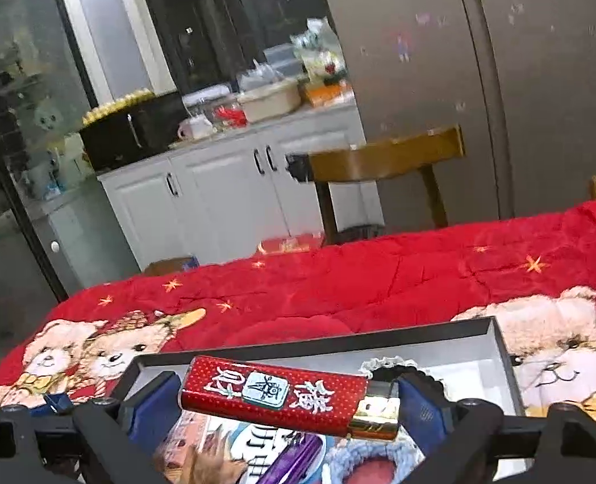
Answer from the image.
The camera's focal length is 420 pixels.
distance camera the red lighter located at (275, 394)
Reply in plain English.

Measured from the camera, the red lighter located at (275, 394) is 13.1 centimeters away.

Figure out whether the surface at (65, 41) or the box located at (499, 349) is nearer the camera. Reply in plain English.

Out of the box located at (499, 349) and the surface at (65, 41), closest to the camera is the box located at (499, 349).

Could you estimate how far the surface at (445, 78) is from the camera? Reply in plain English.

The camera's distance to the surface at (445, 78) comes out to 115.3 centimeters.

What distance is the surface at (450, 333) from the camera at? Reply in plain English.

The surface at (450, 333) is at a depth of 29.8 centimeters.

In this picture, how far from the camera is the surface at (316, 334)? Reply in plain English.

The distance from the camera to the surface at (316, 334) is 39.6 centimeters.

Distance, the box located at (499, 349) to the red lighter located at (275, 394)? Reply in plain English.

The box located at (499, 349) and the red lighter located at (275, 394) sit about 20.8 centimeters from each other.

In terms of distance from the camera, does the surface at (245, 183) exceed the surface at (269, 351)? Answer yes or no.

Yes

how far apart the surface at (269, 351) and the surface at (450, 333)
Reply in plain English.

Taking depth into account, the surface at (269, 351) and the surface at (450, 333) are 14.6 centimeters apart.

